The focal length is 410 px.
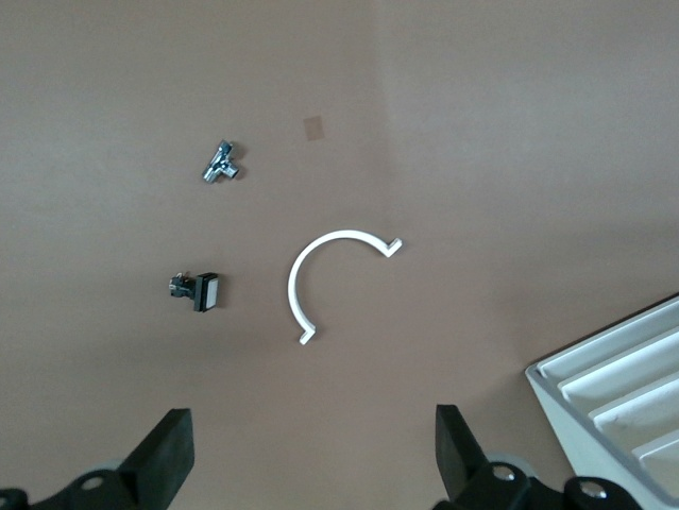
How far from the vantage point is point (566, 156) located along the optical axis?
0.557m

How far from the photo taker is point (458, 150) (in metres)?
0.556

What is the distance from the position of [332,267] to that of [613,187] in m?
0.405

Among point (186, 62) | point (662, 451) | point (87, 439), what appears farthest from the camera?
point (87, 439)

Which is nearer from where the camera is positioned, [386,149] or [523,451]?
[386,149]

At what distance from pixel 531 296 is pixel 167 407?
560mm

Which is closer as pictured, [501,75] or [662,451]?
[662,451]

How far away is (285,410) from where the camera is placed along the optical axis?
0.612m

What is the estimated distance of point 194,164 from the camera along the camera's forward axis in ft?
1.839

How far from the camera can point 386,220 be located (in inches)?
22.46

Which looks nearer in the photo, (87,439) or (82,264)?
(82,264)

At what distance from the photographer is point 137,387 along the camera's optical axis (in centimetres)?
60.7

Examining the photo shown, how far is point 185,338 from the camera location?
0.596m

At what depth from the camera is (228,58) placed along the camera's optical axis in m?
0.541

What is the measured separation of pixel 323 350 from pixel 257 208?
22.3 centimetres

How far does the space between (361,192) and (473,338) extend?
0.870 ft

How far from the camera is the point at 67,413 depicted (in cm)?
61.3

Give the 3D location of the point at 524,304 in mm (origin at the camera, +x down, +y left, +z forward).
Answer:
(71, -266, 587)

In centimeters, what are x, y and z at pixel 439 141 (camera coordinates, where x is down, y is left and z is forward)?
(-15.2, -13.5, 55.5)

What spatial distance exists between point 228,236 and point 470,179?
34.2 centimetres

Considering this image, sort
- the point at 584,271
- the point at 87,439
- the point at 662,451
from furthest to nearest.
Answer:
the point at 87,439 → the point at 584,271 → the point at 662,451

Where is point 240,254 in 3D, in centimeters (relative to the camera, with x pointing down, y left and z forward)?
(-0.1, 13.8, 57.8)

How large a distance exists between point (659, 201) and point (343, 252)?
44.4 centimetres
